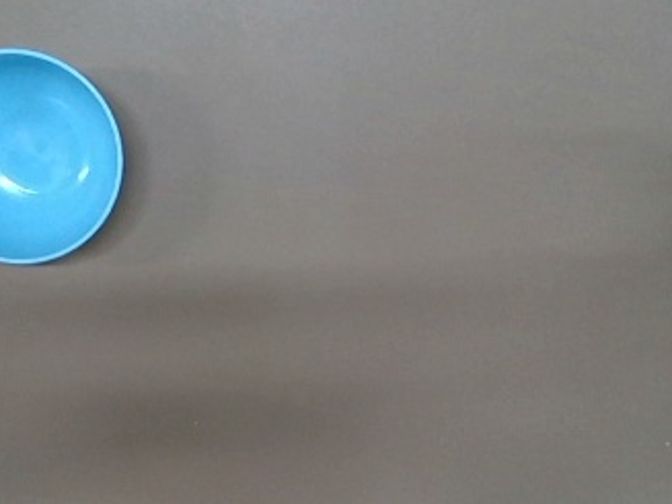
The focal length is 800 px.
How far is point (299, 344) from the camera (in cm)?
58.3
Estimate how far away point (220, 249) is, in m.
0.567
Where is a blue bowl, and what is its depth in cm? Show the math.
Position in the image: (17, 155)
Edges: (15, 50), (15, 262)
Span in the image = 262 − 50 = 212 px
Physical span ≈ 13.4 cm
Depth = focal length × physical span ÷ span in the image = 800 × 13.4 ÷ 212 = 50.6 cm
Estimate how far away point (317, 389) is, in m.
0.591
